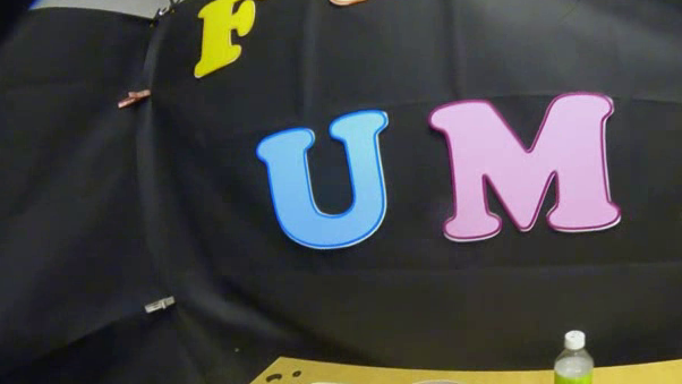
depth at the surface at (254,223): 0.952 m
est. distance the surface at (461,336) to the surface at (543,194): 0.403 m
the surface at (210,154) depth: 1.006 m
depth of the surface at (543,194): 0.635 m
